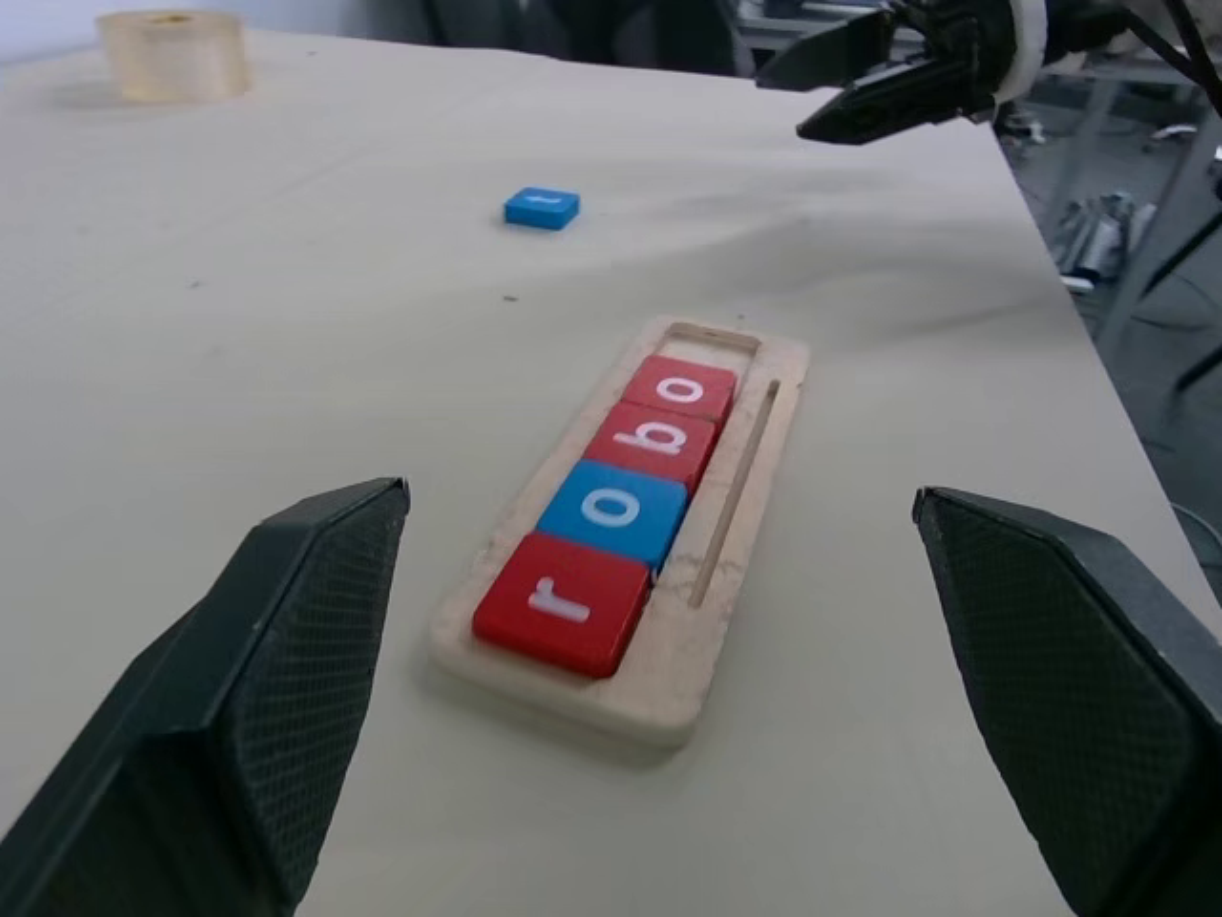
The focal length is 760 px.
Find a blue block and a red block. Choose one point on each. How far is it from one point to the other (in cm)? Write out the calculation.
Blue block: pixel (617, 511), depth ≈ 17.3 cm
Red block: pixel (562, 606), depth ≈ 14.9 cm
Offset in the image plane ≈ 2.1 cm
Depth offset = 17.3 − 14.9 = 2.4 cm
Distance = √(offset in the image plane² + depth offset²) = √(2.1² + 2.4²) = 3.2 cm
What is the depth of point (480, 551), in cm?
18.1
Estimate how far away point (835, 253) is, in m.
0.33
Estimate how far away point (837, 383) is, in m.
0.25
